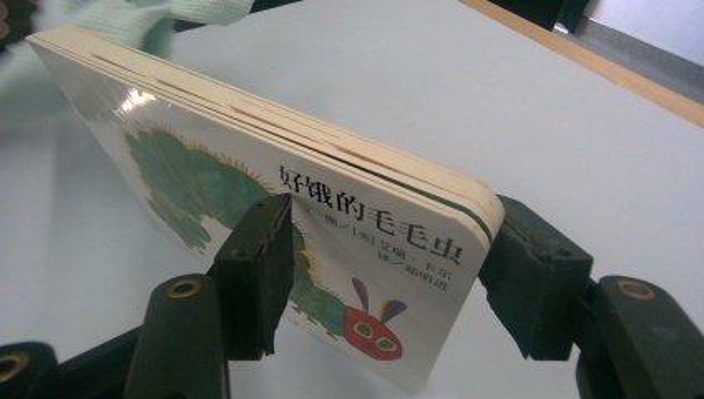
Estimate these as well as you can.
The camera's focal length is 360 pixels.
point 522,263 distance from viewpoint: 0.073 m
point 693,142 distance to camera: 0.269 m
camera distance point 689,162 minus point 376,330: 0.119 m
